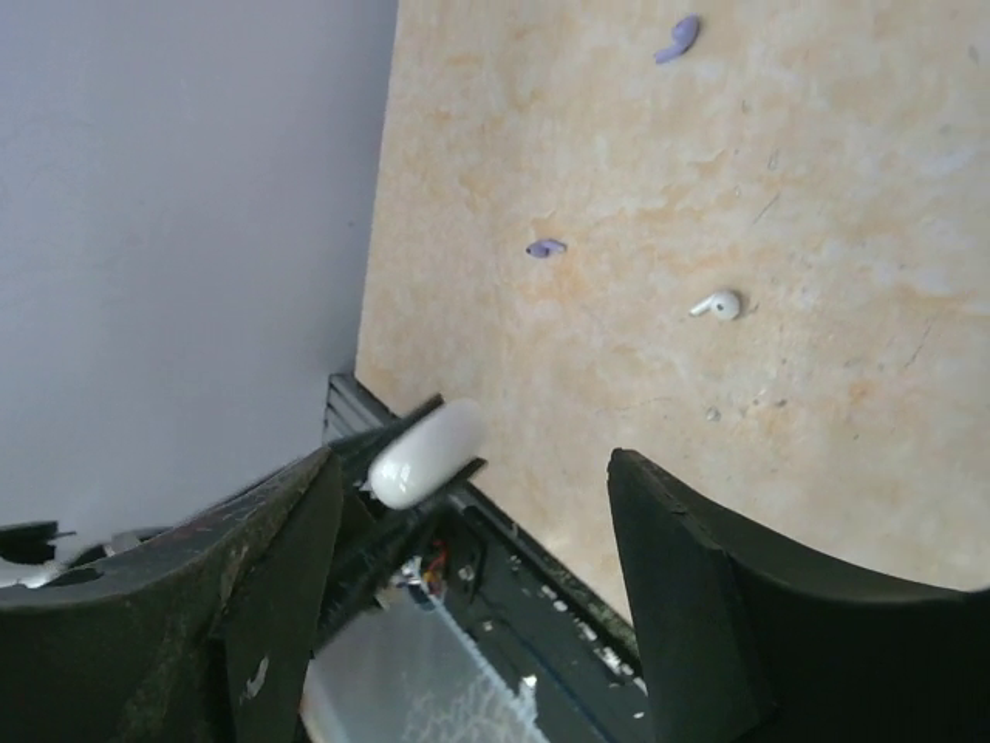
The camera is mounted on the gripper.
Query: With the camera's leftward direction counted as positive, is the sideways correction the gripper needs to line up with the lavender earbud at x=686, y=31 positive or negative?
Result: negative
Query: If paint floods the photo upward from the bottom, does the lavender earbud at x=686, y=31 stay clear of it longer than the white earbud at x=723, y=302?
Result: yes
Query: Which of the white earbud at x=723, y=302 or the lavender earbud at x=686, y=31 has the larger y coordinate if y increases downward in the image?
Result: the white earbud
